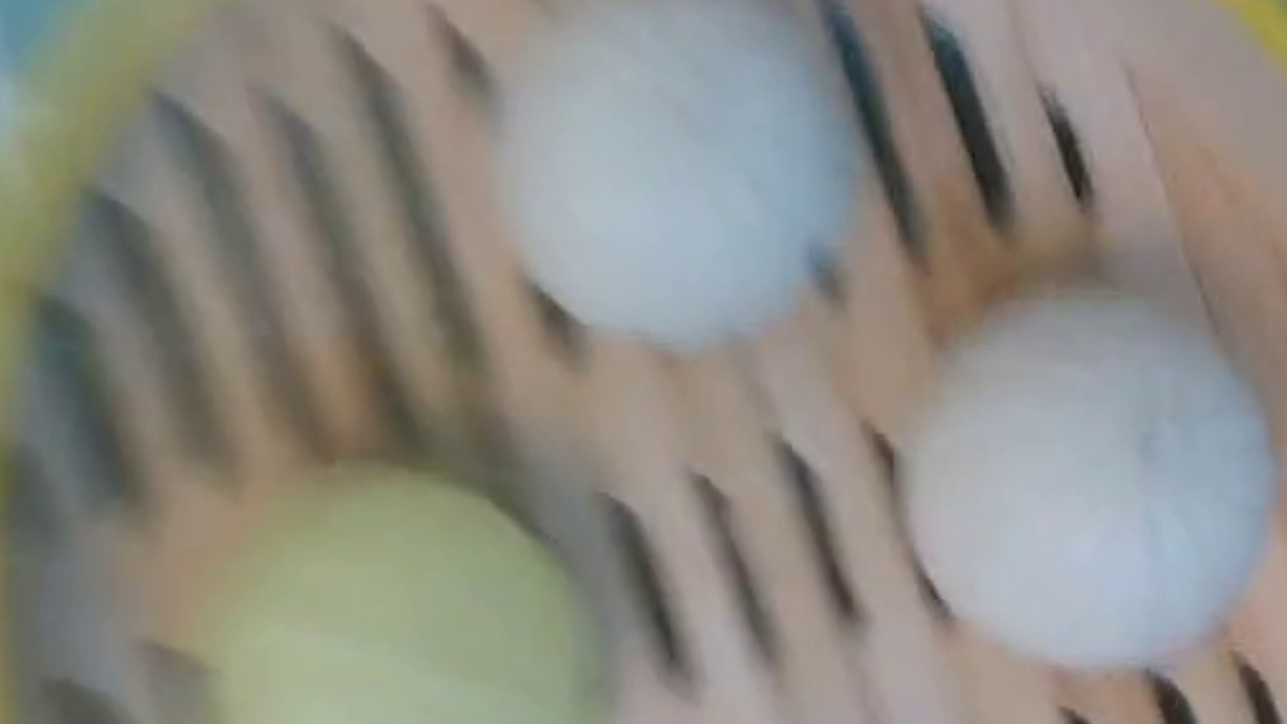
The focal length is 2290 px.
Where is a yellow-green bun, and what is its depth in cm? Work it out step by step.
Location: (399, 641)
Opposite edges: (216, 723), (591, 634)
Size in the image = √((591 − 216)² + (723 − 634)²) = 385 px
Actual size ≈ 5.3 cm
Depth = focal length × actual size / size in the image = 2290 × 5.3 / 385 = 31.5 cm
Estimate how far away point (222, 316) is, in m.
0.326
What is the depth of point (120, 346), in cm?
32.4
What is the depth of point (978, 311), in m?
0.341
